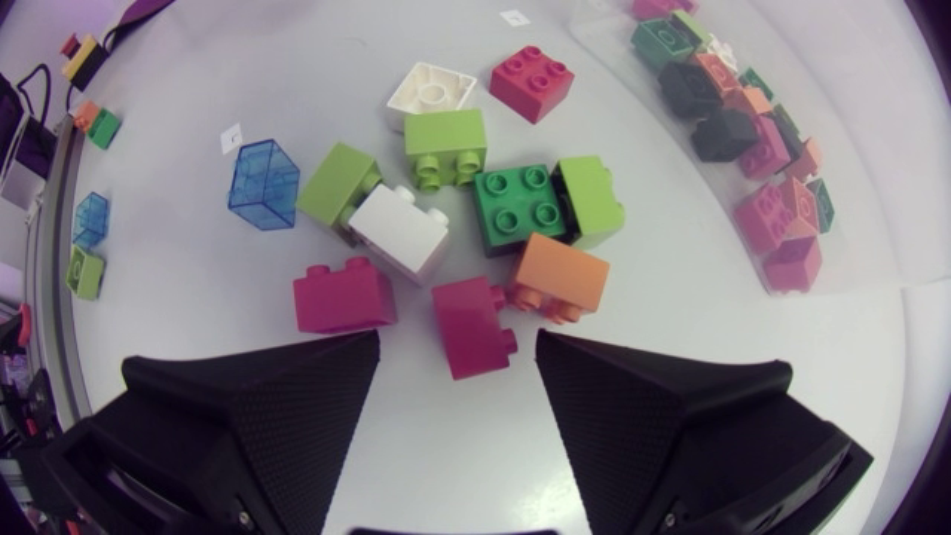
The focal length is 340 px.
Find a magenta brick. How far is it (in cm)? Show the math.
Position in the image: (476, 327)
Edge pixels: (465, 279), (485, 372)
Apparent size = √((485 - 465)² + (372 - 279)²) = 95 px
Actual size ≈ 3.1 cm
Depth = focal length × actual size / apparent size = 340 × 3.1 / 95 = 11.1 cm
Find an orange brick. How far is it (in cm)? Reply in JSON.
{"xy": [560, 278], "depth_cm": 11.2}
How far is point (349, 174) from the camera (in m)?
0.121
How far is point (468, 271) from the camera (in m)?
0.144
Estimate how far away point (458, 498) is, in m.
0.118
